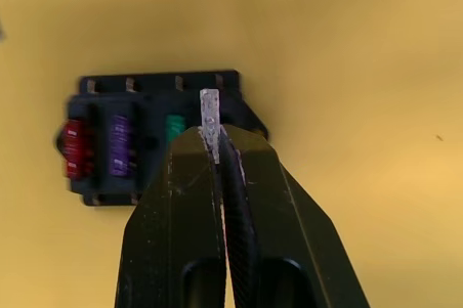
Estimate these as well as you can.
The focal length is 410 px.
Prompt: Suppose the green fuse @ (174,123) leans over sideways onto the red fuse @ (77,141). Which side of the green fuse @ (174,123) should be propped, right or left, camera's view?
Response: left

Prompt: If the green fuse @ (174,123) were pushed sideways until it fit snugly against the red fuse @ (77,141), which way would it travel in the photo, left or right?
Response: left

